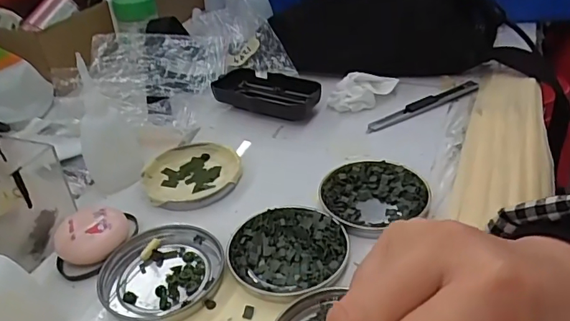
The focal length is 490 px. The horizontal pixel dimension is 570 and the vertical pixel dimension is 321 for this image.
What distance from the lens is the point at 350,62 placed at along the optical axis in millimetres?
543

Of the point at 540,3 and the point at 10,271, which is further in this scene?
the point at 540,3

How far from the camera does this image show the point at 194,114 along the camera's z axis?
48.1 cm

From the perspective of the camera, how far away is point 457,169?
38.2 centimetres

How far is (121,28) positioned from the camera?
0.588 meters

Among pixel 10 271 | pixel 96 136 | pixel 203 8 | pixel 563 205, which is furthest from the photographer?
pixel 203 8

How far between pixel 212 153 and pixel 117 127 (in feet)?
0.274

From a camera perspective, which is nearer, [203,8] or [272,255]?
[272,255]

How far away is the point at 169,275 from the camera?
31.8 cm

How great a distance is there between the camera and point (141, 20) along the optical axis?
0.597m

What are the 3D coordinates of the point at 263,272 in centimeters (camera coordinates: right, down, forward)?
(-1.4, 7.3, 31.7)

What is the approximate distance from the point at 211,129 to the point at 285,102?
8.3cm

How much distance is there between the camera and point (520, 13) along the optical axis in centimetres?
60.5

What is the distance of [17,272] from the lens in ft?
0.880

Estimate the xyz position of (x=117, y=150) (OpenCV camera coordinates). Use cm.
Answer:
(-13.3, -0.8, 38.8)

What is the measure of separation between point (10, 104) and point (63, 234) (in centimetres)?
21.8

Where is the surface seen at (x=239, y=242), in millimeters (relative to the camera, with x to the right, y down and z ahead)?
(-31, 56, 334)

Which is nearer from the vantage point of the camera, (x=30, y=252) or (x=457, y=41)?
(x=30, y=252)

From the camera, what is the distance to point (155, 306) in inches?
11.88

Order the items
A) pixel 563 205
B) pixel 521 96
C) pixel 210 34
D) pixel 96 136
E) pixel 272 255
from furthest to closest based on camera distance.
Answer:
pixel 210 34 → pixel 521 96 → pixel 96 136 → pixel 272 255 → pixel 563 205

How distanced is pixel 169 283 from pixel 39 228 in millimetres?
106

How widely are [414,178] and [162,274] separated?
0.634ft

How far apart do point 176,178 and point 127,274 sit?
0.105 meters
